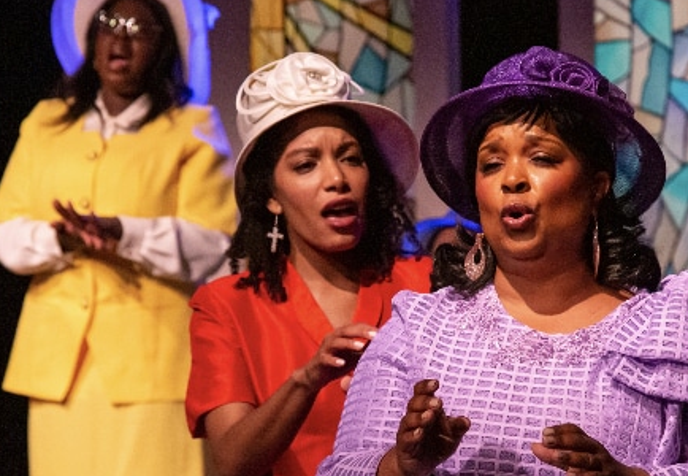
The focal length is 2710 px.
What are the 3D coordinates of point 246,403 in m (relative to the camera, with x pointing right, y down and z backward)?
(-0.17, 0.29, -4.82)

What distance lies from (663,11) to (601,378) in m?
5.01

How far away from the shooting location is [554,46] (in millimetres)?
8497

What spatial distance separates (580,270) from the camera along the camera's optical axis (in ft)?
12.2

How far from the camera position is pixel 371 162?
216 inches

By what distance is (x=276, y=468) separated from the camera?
15.9 feet

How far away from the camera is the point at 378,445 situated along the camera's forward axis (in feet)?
11.8

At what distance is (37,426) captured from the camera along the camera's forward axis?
24.7 feet

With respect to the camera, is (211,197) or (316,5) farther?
(316,5)

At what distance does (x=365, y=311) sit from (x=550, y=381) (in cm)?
158

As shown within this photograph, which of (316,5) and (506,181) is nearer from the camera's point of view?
(506,181)

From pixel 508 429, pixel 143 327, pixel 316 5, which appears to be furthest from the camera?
pixel 316 5

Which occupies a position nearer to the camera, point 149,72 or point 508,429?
point 508,429

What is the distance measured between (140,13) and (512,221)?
4.24 metres

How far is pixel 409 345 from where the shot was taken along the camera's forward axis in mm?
3698

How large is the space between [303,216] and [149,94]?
8.50 ft

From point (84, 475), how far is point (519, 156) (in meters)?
3.91

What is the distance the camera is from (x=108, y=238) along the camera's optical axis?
7.23m

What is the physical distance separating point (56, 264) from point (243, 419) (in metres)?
2.94

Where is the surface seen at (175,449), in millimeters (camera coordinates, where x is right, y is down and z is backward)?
(-457, 573, -7334)

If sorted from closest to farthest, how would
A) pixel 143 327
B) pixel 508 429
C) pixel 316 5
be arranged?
pixel 508 429 → pixel 143 327 → pixel 316 5

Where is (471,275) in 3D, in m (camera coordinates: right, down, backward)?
(0.18, 0.05, -3.85)

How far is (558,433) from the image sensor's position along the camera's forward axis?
2.99 meters
